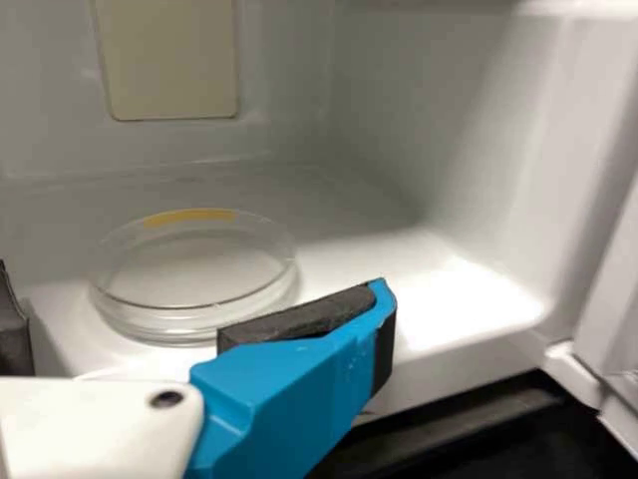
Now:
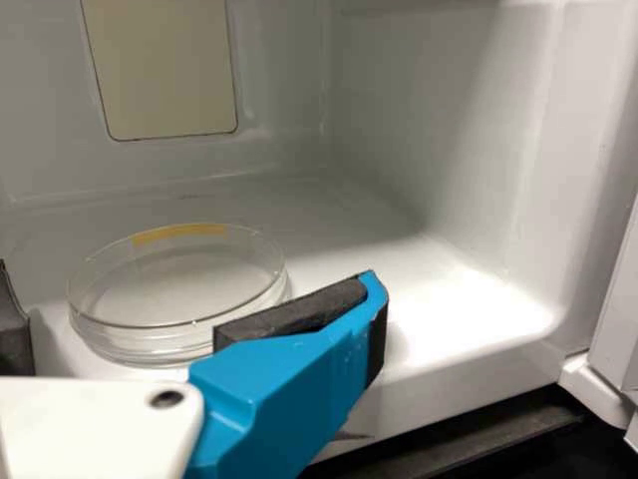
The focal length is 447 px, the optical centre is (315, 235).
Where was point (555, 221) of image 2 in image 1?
[550, 220]
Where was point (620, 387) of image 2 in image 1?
[599, 372]
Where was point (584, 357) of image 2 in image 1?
[568, 345]
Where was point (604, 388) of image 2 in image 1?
[584, 373]
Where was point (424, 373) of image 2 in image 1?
[425, 356]
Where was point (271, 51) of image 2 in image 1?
[275, 38]
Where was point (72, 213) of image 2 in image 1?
[73, 191]
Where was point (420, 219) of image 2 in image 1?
[418, 211]
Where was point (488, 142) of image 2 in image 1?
[490, 143]
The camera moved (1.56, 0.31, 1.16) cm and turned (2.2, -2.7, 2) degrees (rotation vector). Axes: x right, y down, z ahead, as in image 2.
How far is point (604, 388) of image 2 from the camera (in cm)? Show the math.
In image 1: (584, 373)
Lens distortion: small
With the camera's turn undone = (584, 373) rotated by (-2.2, 2.7, -2) degrees = (622, 386)
Shift in x = 622 - 604 = 18 px
Pixels from centre = 622 - 315 = 307 px
Depth = (focal length * move right - pixels from centre * move ahead) / shift = (447 * 1.56 - 307 * 1.16) / 18 = (697.32 - 356.12) / 18 = 341.2 / 18 = 19.0 cm
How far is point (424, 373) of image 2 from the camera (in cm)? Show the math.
In image 1: (425, 356)
Lens distortion: small
With the camera's turn undone = (425, 356) rotated by (-2.2, 2.7, -2) degrees = (454, 372)
Shift in x = 454 - 424 = 30 px
Pixels from centre = 454 - 315 = 139 px
Depth = (focal length * move right - pixels from centre * move ahead) / shift = (447 * 1.56 - 139 * 1.16) / 30 = (697.32 - 161.24) / 30 = 536.08 / 30 = 17.9 cm
